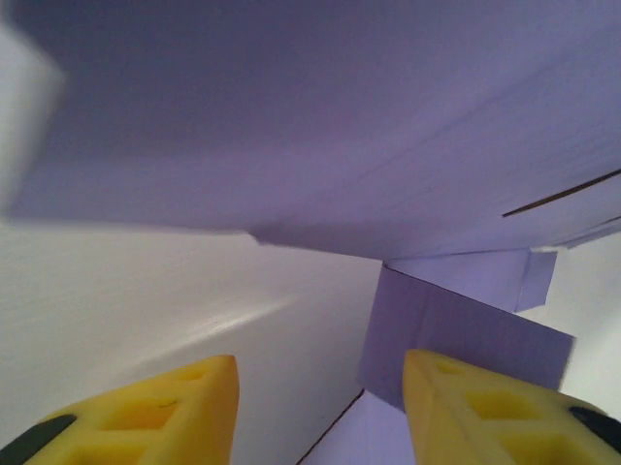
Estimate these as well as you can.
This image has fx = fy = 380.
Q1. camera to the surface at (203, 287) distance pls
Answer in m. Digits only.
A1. 0.124

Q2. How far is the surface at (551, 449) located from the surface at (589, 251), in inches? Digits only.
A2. 11.8

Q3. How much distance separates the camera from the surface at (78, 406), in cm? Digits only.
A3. 6.8

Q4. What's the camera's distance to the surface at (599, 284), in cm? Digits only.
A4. 30.3

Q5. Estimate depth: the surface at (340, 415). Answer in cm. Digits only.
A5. 15.0

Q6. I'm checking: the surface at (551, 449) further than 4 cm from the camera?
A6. Yep

